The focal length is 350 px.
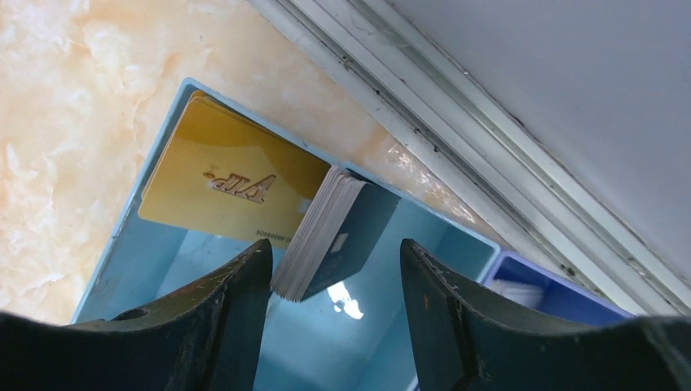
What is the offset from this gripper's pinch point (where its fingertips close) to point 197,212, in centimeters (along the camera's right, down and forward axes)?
(-6.3, -1.4, 1.0)

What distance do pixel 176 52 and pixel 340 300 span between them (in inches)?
7.27

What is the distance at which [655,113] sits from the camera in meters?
0.157

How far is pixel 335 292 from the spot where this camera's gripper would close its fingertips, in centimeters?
8.6

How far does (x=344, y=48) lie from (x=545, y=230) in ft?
0.591

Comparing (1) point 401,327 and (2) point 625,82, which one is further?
(1) point 401,327

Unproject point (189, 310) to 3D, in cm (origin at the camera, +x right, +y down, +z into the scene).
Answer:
(-3.4, 2.4, 7.6)

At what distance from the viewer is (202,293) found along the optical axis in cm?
8.7

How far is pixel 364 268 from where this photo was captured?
22.2 centimetres

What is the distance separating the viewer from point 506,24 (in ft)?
0.641

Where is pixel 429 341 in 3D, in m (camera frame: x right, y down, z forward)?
(0.024, 0.042, 0.102)

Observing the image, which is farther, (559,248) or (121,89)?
(559,248)

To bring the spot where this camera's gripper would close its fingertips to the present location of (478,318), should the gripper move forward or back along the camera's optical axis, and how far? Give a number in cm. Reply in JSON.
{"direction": "back", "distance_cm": 7.9}

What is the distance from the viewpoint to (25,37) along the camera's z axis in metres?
0.217

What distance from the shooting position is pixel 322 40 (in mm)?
231

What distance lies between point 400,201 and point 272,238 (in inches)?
3.17

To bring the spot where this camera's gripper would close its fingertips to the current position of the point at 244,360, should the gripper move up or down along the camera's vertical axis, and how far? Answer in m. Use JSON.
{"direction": "down", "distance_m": 0.028}

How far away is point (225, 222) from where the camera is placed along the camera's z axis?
16.9 centimetres

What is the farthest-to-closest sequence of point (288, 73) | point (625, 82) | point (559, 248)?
point (559, 248) → point (288, 73) → point (625, 82)

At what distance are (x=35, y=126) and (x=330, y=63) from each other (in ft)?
0.634

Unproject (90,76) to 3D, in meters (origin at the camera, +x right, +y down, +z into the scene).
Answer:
(-0.160, -0.076, 0.218)

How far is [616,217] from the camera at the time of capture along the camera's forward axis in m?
0.260

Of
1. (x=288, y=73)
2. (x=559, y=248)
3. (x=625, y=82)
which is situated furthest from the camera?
(x=559, y=248)

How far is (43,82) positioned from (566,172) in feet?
1.182

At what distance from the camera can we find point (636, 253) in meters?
0.263

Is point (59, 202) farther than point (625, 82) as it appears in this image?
Yes

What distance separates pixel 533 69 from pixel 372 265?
151mm
